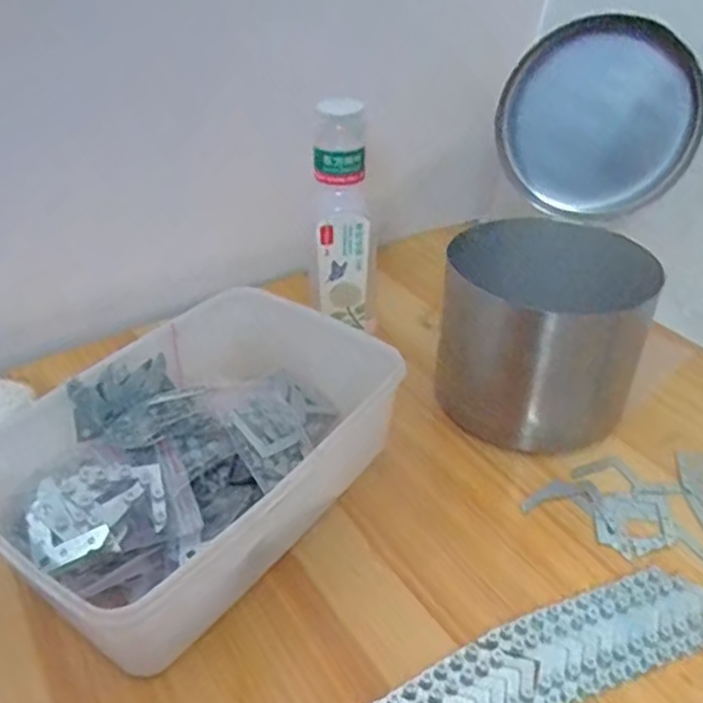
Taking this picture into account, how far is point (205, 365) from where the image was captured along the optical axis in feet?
1.681

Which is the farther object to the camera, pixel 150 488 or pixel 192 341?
pixel 192 341

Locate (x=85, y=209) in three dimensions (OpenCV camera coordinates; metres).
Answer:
(-0.179, -0.095, 0.459)

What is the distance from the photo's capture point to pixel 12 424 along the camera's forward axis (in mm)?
445

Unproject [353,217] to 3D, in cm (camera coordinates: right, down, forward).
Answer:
(0.1, -10.9, 55.7)

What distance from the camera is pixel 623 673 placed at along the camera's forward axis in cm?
38.0

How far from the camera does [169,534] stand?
404mm

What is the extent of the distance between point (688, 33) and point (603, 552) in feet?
1.418

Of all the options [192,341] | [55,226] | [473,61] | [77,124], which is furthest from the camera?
[473,61]

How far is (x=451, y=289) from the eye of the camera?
0.496 m

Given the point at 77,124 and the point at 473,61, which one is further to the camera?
the point at 473,61

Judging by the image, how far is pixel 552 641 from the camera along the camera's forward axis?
395 millimetres

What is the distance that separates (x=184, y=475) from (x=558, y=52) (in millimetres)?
409

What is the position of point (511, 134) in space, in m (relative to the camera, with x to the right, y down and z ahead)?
(0.126, -0.171, 0.548)

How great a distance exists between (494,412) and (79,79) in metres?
0.379

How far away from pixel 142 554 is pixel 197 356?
0.159 metres

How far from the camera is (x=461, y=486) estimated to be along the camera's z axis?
50.3 centimetres

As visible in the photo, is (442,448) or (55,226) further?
(442,448)

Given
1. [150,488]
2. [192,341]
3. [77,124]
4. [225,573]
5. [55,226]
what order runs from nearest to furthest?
1. [77,124]
2. [225,573]
3. [150,488]
4. [55,226]
5. [192,341]

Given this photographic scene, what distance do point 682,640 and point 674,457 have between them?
0.155m

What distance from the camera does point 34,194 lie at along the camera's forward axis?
396 mm

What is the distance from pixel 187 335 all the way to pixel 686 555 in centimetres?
36.4

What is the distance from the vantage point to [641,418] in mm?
529
